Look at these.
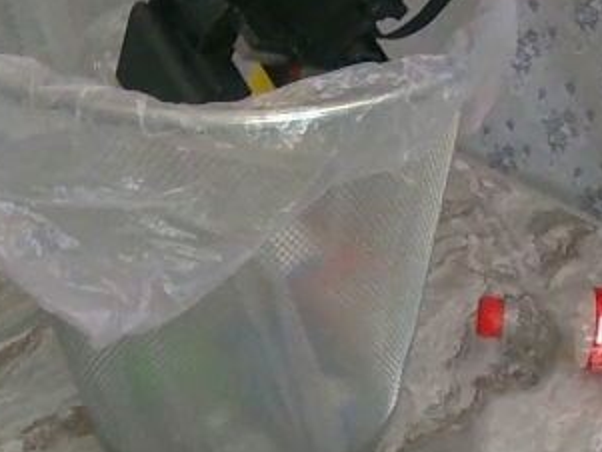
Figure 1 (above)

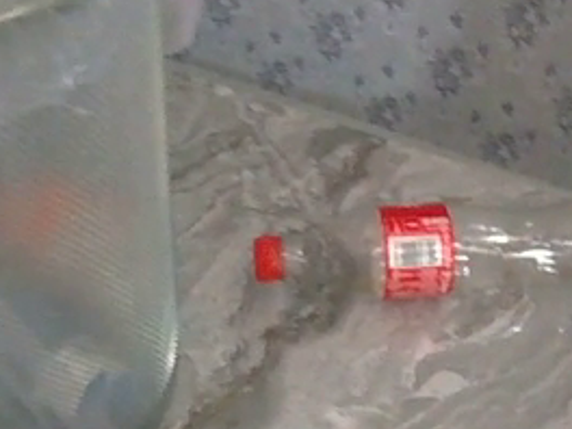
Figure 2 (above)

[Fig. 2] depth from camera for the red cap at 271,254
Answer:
It's about 55.0 cm away.
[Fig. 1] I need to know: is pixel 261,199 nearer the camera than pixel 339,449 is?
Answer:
yes
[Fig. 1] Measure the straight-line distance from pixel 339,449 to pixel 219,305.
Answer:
That's roughly 15.9 cm.
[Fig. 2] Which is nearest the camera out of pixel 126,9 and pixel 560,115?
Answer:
Pixel 126,9 is closer to the camera.
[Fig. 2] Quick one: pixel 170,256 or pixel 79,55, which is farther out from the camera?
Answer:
Pixel 170,256, it's more distant.
